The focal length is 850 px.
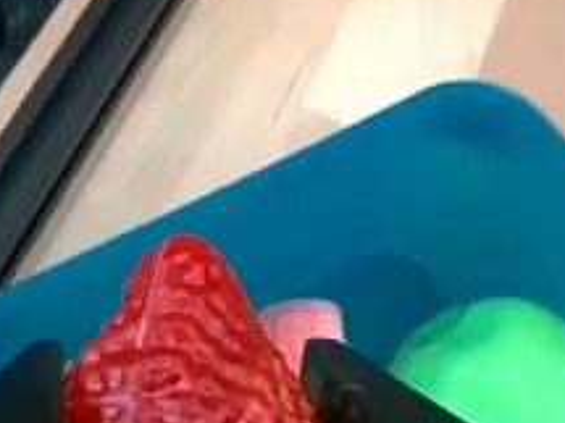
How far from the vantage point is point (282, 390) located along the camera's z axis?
0.296 feet

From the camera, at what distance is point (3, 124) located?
0.24m

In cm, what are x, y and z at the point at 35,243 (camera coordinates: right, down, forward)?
(-7.2, 0.9, 24.0)

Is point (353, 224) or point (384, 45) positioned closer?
point (353, 224)

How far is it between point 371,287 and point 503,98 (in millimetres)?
65

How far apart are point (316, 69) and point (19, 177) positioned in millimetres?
106

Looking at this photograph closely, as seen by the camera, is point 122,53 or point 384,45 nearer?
point 122,53

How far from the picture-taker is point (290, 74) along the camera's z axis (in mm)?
284

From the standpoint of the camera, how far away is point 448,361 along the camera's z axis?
20.0 cm

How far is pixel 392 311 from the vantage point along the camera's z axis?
0.24 meters

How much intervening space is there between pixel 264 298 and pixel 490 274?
58 mm

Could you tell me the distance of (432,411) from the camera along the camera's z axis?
0.289ft

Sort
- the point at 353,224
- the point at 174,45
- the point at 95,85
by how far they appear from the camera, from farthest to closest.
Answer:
the point at 174,45 > the point at 95,85 > the point at 353,224

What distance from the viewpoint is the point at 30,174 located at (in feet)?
0.77

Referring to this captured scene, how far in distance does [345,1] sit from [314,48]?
0.078 feet

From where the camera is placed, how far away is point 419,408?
88mm

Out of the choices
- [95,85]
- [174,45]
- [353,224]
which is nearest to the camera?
[353,224]

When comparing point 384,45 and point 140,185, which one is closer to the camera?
point 140,185

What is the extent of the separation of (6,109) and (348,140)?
10.9 centimetres

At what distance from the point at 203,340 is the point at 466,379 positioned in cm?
11.9

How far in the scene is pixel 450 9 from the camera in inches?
12.12

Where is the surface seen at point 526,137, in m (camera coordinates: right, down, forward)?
(0.054, -0.017, 0.209)

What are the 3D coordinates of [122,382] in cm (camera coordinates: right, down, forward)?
(-1.6, 1.7, 8.4)
